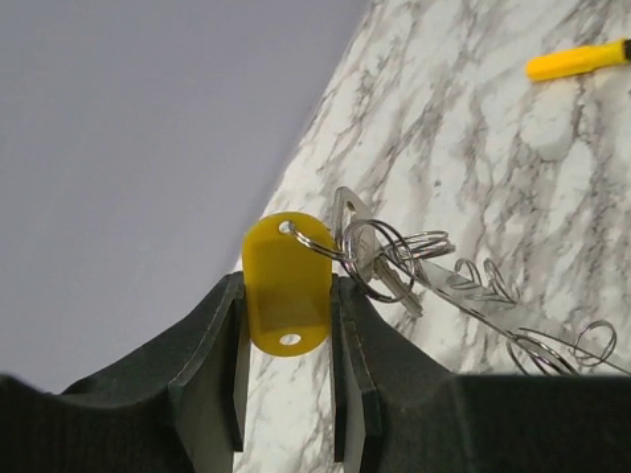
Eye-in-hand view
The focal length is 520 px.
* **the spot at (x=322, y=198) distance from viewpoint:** 23.9 inches
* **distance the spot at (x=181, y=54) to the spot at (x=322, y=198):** 9.7 inches
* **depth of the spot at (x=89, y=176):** 23.4 inches
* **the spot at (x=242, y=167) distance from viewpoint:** 27.3 inches
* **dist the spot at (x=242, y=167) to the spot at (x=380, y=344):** 24.5 inches
